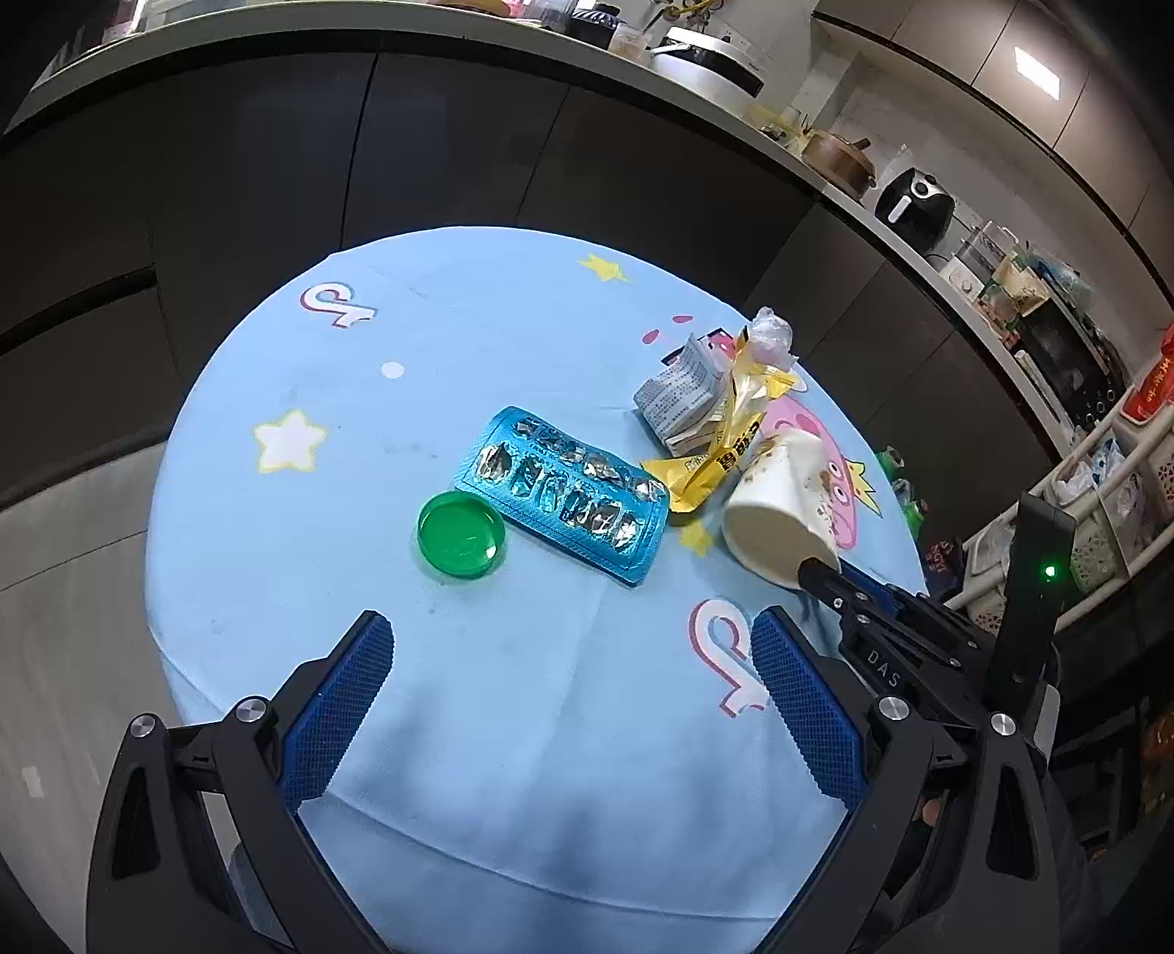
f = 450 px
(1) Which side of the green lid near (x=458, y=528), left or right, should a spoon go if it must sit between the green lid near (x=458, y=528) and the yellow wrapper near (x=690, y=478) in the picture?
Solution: right
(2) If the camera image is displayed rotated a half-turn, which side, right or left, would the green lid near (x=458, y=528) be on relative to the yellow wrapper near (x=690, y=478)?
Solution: right
